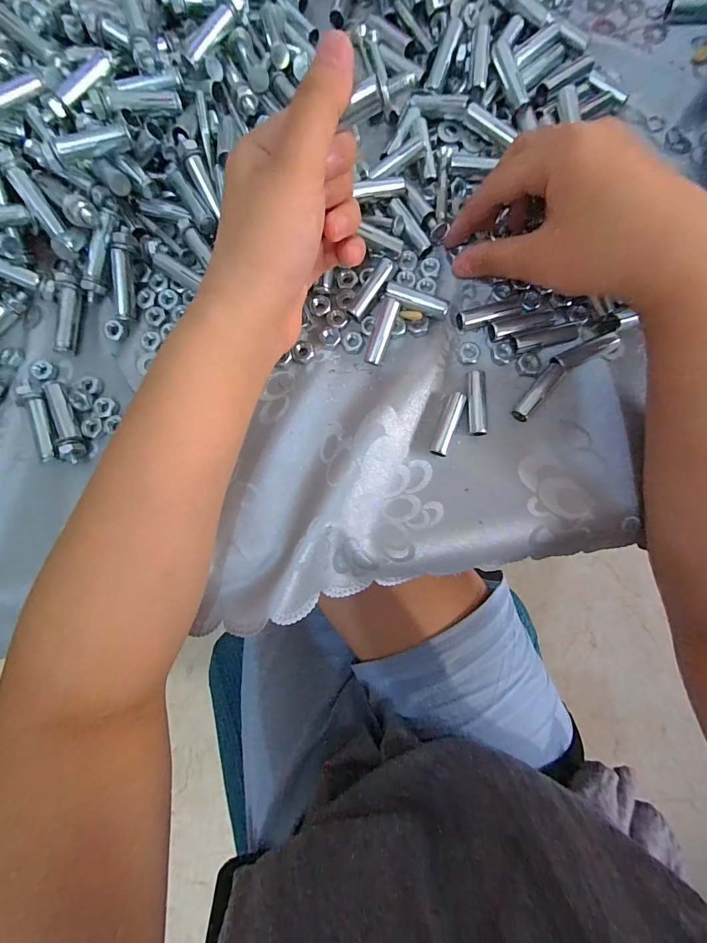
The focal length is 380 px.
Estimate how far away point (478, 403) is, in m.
0.229
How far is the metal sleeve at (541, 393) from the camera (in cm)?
23.3
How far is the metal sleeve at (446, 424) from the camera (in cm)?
23.1
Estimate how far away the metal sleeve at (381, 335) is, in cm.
23.5
